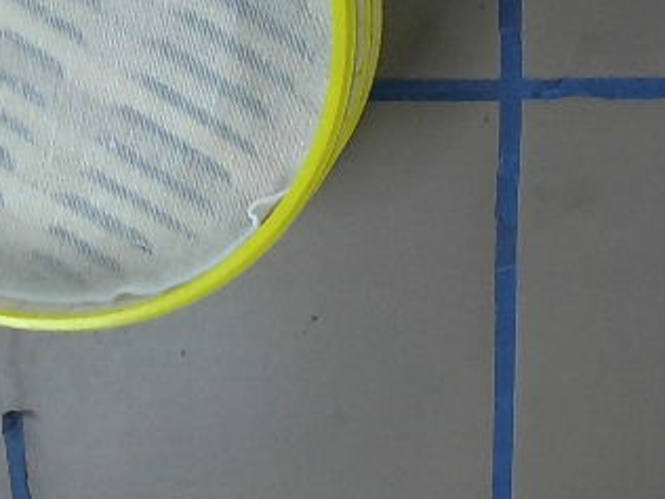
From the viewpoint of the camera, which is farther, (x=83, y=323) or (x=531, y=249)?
(x=531, y=249)

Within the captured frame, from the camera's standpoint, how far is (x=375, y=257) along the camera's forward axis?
0.47m

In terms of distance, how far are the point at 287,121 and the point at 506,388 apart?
189 mm

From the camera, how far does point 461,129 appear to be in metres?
0.45

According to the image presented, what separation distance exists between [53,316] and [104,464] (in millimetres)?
173

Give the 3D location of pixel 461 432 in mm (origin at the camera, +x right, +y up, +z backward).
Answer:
(64, -91, -481)

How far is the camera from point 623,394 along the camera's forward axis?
467 millimetres

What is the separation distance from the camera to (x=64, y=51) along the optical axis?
14.55 inches

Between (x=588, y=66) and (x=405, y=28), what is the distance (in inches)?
3.30

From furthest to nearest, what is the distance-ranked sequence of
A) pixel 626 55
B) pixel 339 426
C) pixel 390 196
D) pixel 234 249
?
pixel 339 426
pixel 390 196
pixel 626 55
pixel 234 249

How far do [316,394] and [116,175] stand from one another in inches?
6.41

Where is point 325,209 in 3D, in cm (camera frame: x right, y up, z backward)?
(-0.3, 1.9, -46.2)

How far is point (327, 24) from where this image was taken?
0.35m

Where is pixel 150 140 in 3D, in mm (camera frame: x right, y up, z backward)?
(-67, 40, -373)

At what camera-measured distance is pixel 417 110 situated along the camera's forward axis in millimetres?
446

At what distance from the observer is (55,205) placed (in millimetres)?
384

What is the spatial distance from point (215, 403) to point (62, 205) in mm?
149

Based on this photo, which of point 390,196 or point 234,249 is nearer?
point 234,249

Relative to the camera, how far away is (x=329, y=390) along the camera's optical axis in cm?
48.4

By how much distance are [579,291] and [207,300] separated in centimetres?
17.8

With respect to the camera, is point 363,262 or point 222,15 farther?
point 363,262

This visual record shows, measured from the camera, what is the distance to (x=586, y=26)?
0.43 metres

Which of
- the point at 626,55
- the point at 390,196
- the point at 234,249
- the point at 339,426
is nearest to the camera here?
the point at 234,249
